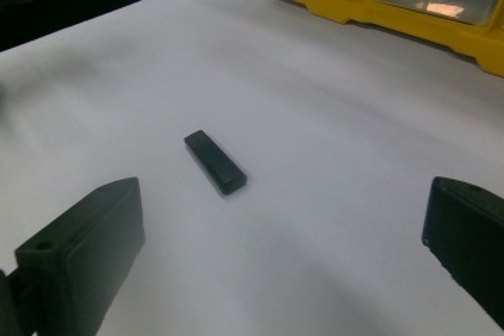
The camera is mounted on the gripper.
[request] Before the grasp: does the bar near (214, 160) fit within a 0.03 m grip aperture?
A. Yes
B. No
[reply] A
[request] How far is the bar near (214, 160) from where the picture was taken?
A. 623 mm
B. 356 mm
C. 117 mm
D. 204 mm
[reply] D
